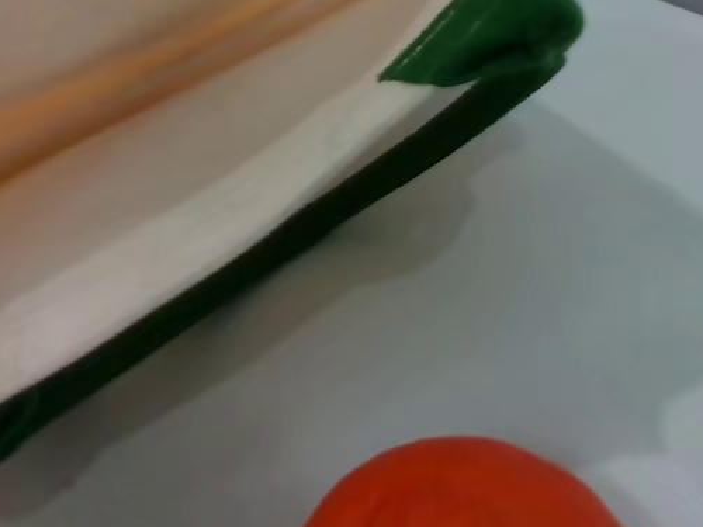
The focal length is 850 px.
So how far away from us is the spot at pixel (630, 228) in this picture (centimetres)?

roughly 33.9 cm

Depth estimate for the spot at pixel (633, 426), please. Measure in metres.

roughly 0.273 m

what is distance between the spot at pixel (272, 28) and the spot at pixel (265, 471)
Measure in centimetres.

roughly 20.5 cm

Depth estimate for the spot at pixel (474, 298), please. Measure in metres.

roughly 0.323 m

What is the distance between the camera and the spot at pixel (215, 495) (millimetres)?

roughly 276 mm

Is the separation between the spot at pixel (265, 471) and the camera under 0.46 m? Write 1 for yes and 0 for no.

1

